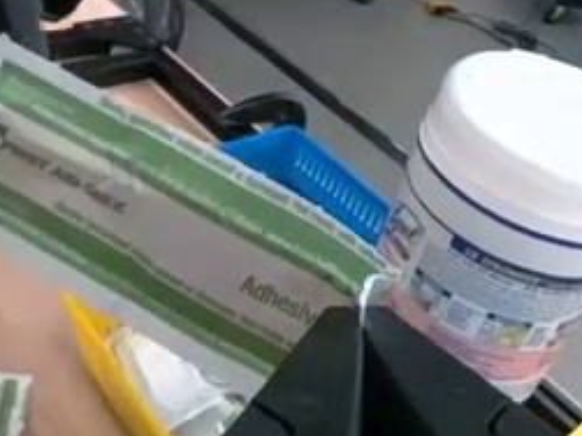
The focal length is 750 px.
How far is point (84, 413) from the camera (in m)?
0.397
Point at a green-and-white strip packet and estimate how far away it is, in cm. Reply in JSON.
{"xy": [158, 235], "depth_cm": 11.7}
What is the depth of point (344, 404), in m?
0.074
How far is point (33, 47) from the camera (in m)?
0.133
